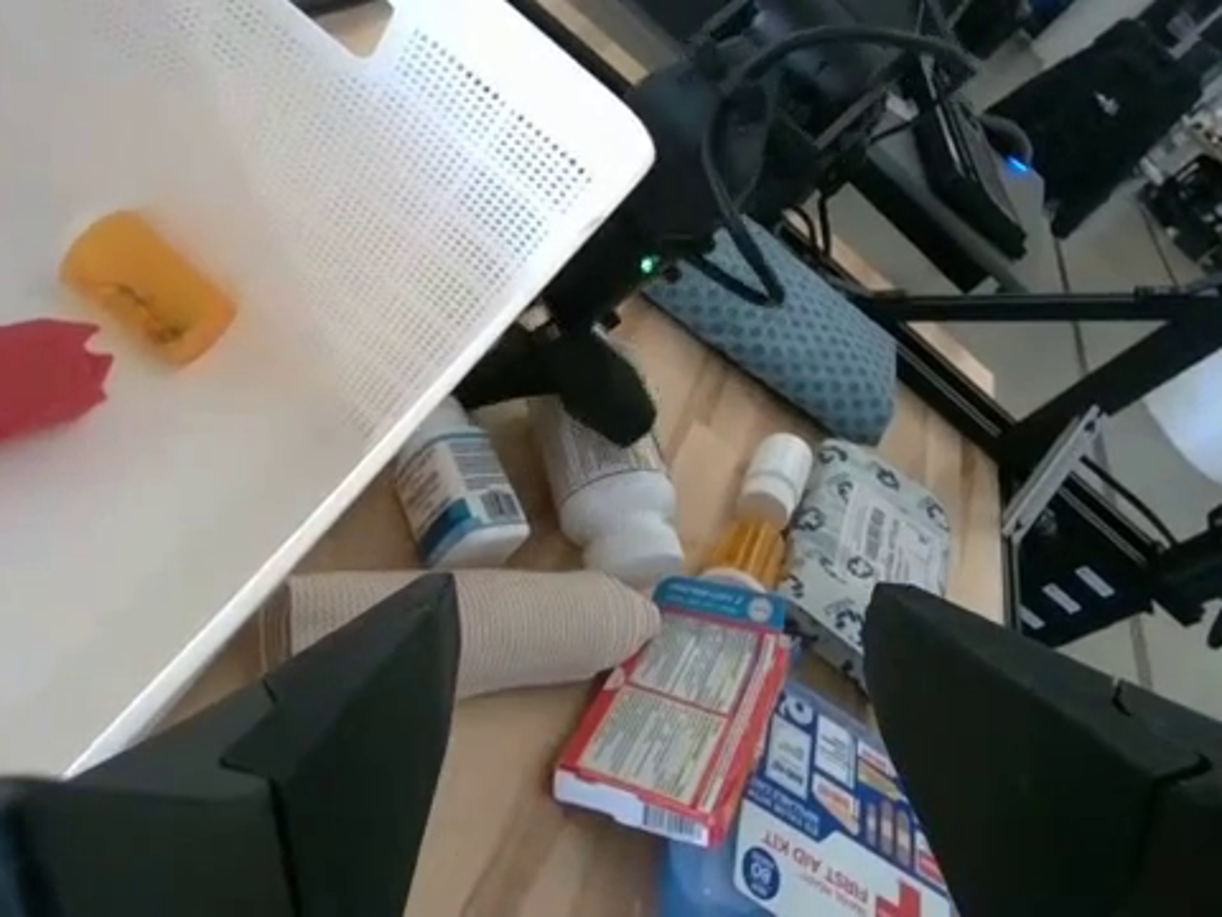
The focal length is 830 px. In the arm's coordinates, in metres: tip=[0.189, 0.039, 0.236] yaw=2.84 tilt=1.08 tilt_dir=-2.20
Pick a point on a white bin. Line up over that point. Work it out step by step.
White bin: at (11, 589)
Going straight down, the gripper lands at: (237, 896)
Gap right in the picture ≈ -0.101 m
Gap up in the picture ≈ 0.087 m
Picture right, in the arm's axes = (cos(yaw), sin(yaw)) = (cos(2.84), sin(2.84)) = (-0.955, 0.297)
Picture up, in the arm's axes = (-sin(yaw), cos(yaw)) = (-0.297, -0.955)
Move = gap right * picture right + gap up * picture up = -0.101 * (-0.955, 0.297) + 0.087 * (-0.297, -0.955) = (0.071, -0.113) m
Goal = tip + move = (0.189, 0.039) + (0.071, -0.113) = (0.260, -0.074) m
Distance to move = sqrt(0.071^2 + (-0.113)^2) = 0.133 m
Lined up before the move (within 0.02 m)? 0.133 >= 0.02, so no
